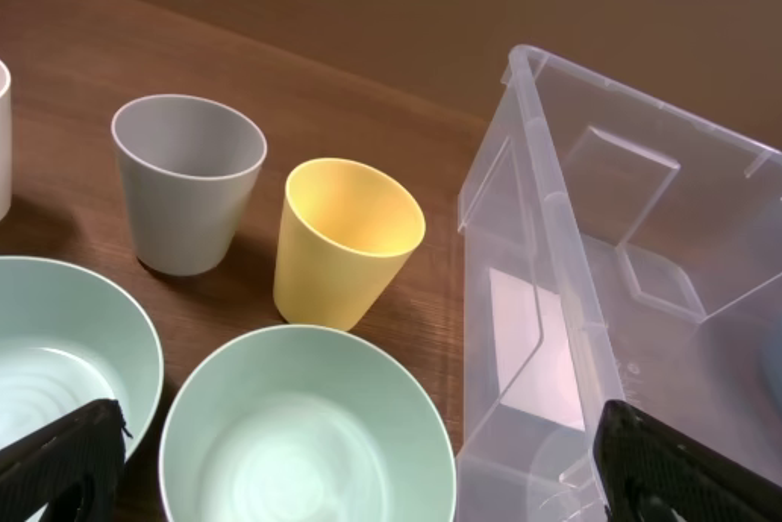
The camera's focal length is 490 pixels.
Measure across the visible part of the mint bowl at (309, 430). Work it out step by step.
Physical size ≈ 11.7 cm
Edge pixels: (165, 423), (441, 423)
Size in pixels = 441 − 165 = 276 px
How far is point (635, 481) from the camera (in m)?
0.082
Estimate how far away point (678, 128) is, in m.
0.410
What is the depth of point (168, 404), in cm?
23.5
